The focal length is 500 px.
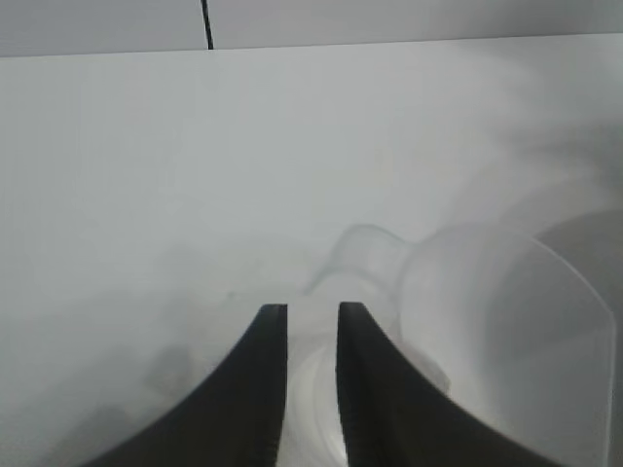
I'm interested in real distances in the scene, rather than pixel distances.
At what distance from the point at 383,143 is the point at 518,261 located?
0.368 feet

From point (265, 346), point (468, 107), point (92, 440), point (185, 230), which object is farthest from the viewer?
point (468, 107)

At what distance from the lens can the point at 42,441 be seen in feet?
0.640

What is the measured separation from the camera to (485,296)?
0.241 m

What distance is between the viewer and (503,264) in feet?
0.836

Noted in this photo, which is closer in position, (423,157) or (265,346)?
(265,346)

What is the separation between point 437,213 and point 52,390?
0.203m

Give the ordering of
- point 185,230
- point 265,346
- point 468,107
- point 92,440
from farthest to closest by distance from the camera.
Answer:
point 468,107
point 185,230
point 92,440
point 265,346

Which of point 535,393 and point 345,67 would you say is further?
point 345,67

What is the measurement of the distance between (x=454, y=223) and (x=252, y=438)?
0.734 feet

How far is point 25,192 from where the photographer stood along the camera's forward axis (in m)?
0.286

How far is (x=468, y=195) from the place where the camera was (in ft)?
0.948

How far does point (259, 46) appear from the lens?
392 millimetres

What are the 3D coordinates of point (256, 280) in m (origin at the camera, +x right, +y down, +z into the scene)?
(-0.030, 0.029, 0.246)

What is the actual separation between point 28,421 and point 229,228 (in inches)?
4.81

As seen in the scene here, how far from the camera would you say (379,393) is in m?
0.081

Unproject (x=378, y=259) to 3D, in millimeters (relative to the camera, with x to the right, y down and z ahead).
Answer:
(31, 20, 256)

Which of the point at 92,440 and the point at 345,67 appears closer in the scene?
the point at 92,440

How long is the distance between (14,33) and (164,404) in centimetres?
30.5

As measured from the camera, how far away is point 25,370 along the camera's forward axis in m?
0.214

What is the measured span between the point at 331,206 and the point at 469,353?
10.7 centimetres

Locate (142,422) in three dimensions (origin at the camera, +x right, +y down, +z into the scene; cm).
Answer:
(-6.9, 8.0, 20.0)

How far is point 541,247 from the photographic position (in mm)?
263
